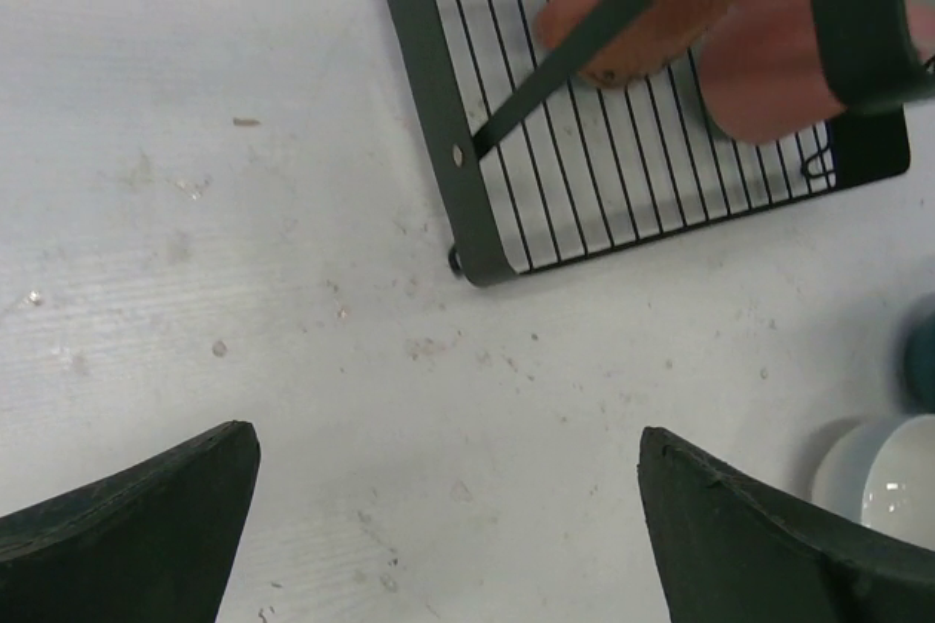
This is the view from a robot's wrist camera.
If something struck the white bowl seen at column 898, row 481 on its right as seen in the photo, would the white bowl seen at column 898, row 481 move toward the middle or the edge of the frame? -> the middle
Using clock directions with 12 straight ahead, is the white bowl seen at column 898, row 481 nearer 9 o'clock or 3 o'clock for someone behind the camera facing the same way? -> 3 o'clock
